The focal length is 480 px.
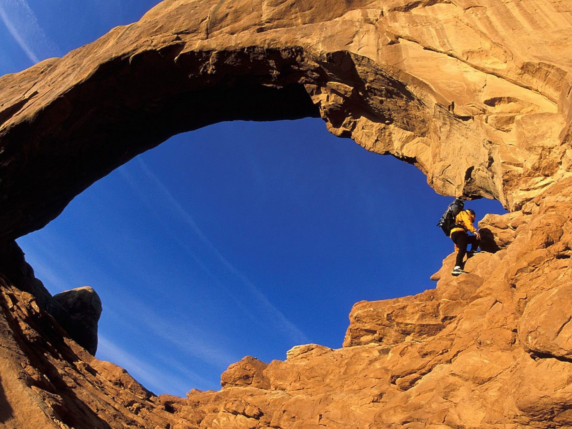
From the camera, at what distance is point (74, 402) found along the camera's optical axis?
13.8 meters

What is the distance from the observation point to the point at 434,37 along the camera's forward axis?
14779 millimetres

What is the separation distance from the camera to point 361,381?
11.7 meters

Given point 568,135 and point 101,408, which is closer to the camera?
point 568,135

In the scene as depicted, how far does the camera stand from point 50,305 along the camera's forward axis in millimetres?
29628

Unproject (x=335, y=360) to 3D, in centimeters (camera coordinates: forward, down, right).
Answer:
(1323, 396, 136)

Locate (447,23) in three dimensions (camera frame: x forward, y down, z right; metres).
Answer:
(14.90, -5.84, 4.96)

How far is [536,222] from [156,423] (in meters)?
13.0

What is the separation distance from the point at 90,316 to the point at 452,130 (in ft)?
86.4

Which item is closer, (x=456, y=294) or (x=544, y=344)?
(x=544, y=344)

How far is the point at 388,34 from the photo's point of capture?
15414 millimetres

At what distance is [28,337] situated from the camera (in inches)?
600

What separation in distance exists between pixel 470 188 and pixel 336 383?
6747 mm

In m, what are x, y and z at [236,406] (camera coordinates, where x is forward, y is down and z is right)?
(13.72, 5.44, -1.41)

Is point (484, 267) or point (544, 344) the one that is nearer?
point (544, 344)

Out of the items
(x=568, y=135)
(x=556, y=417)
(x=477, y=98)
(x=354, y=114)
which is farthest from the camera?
(x=354, y=114)

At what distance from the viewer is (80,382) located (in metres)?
15.8

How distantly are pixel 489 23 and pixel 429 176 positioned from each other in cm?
467

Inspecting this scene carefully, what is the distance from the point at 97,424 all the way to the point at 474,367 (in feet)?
33.4

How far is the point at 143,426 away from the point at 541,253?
1272 cm

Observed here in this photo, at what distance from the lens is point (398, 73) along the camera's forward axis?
14.6m

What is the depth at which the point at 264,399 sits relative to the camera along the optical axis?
13498mm

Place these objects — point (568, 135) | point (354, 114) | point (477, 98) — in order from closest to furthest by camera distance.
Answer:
point (568, 135) < point (477, 98) < point (354, 114)
